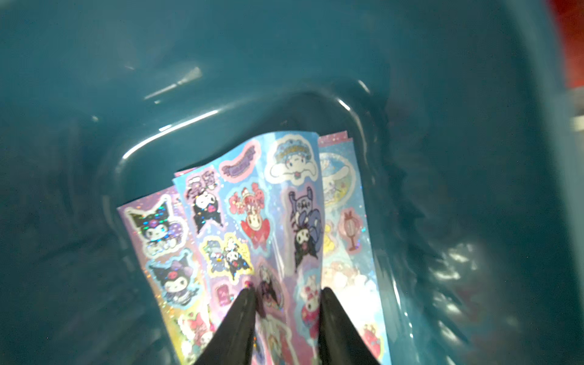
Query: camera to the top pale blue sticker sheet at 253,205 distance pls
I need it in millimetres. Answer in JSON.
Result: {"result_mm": 85}
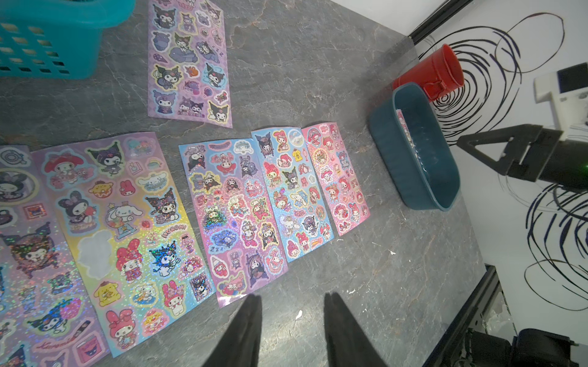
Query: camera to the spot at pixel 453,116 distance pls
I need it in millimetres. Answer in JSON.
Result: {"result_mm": 654}
